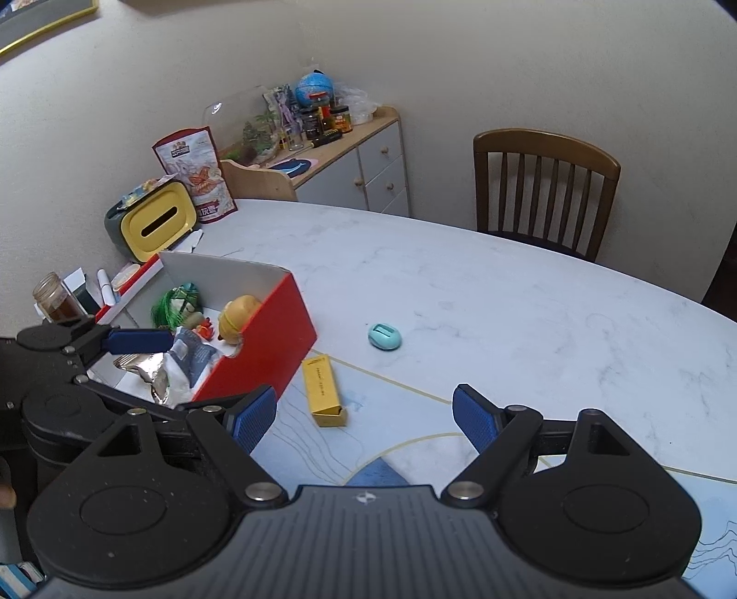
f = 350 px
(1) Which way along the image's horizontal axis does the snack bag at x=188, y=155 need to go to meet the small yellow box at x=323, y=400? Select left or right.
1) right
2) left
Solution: 1)
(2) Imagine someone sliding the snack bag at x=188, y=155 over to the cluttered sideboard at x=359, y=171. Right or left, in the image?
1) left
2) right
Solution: 2)
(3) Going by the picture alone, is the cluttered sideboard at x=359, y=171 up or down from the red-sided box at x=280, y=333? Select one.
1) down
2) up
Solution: 2)
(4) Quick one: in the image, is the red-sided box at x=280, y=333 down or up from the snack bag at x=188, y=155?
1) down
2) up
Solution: 1)
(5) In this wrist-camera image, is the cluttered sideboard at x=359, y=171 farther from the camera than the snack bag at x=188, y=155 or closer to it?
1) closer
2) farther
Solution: 2)
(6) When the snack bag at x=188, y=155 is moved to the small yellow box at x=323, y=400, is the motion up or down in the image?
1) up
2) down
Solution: 2)
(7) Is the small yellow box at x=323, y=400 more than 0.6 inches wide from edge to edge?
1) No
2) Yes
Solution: 2)
